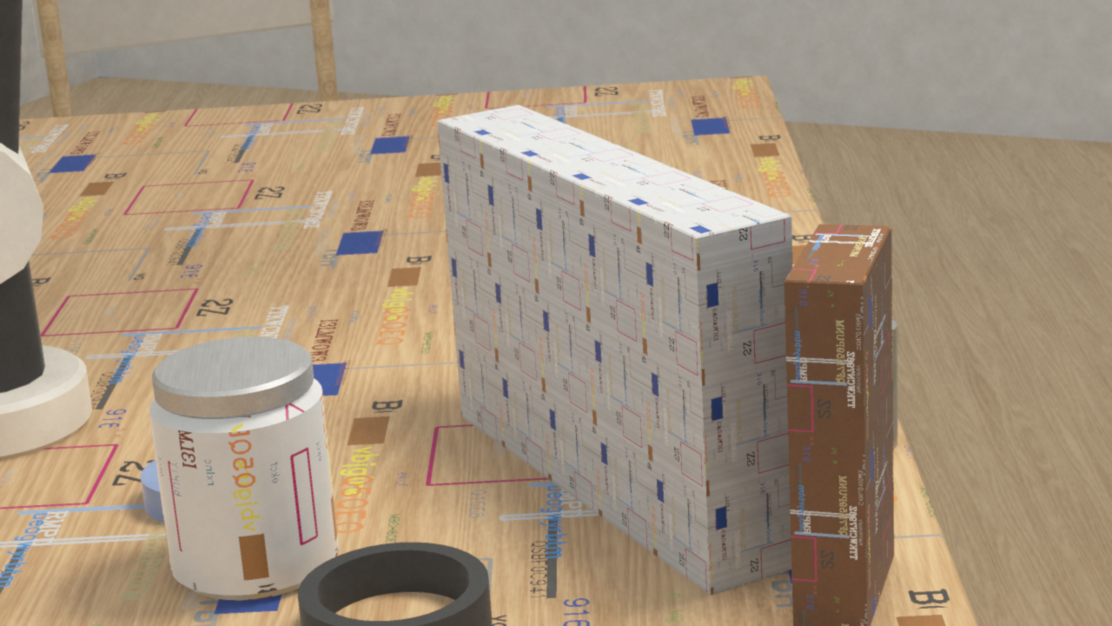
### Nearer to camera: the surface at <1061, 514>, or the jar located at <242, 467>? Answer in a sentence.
The jar located at <242, 467> is in front.

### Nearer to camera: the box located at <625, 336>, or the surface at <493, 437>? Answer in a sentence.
The box located at <625, 336> is in front.

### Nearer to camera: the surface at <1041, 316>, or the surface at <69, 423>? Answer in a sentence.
The surface at <69, 423> is in front.

